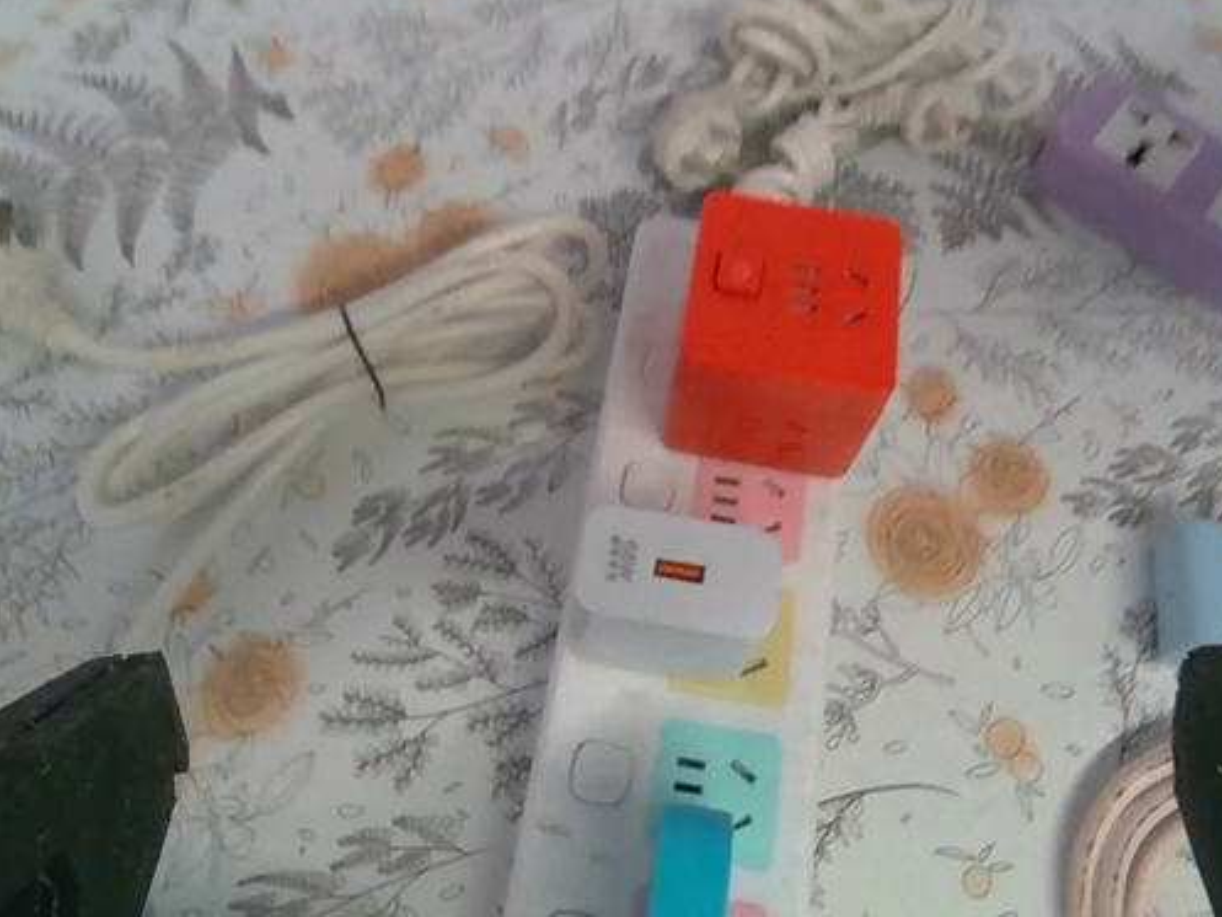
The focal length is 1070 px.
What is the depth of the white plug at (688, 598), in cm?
26.1
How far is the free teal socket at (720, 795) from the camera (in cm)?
28.7
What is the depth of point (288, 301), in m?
0.387
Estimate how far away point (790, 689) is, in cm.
30.1
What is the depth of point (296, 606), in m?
0.333
